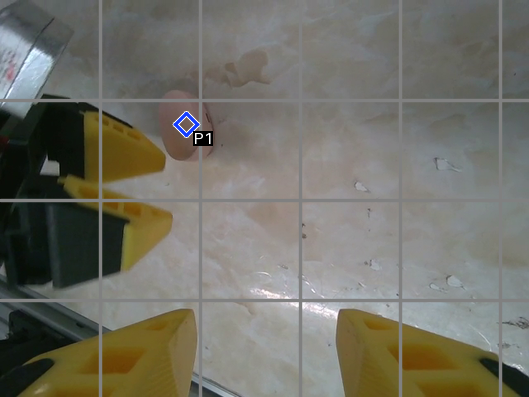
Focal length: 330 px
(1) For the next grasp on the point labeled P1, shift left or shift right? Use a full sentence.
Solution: Horizontally, the point labeled P1 is offset from the gripper to the left.
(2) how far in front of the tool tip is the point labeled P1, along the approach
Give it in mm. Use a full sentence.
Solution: The axial distance from the jaws to the point labeled P1 is 201 mm.
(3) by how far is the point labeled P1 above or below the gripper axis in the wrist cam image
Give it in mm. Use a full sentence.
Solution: The up/down offset of the point labeled P1 from the tool axis, in the gripper's frame, is 13 mm up.
